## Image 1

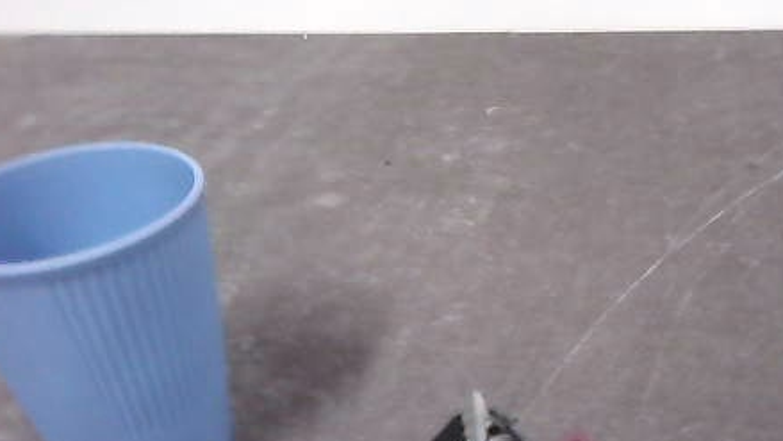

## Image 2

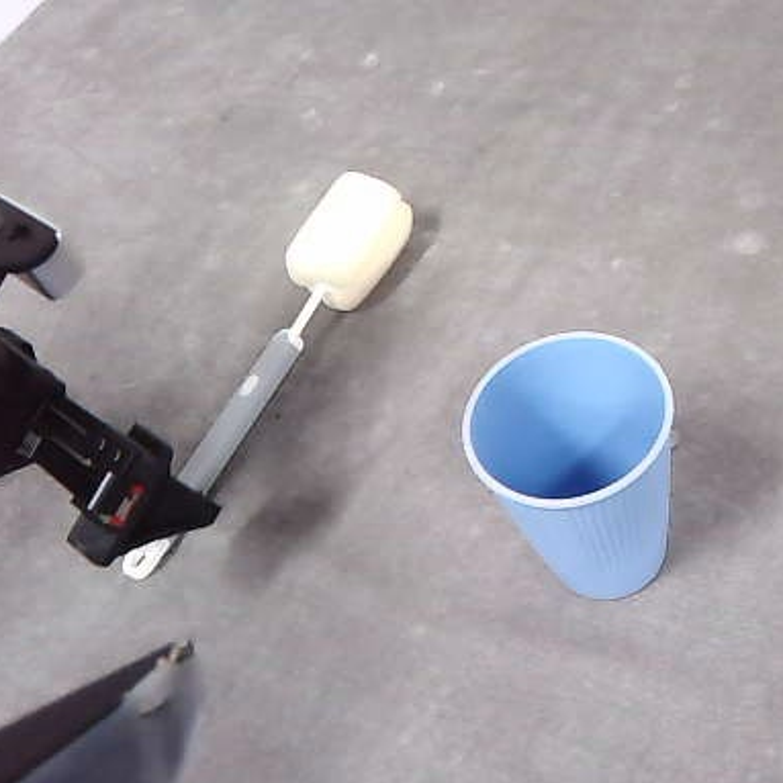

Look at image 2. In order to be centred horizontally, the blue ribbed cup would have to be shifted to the left.
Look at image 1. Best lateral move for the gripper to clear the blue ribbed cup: right.
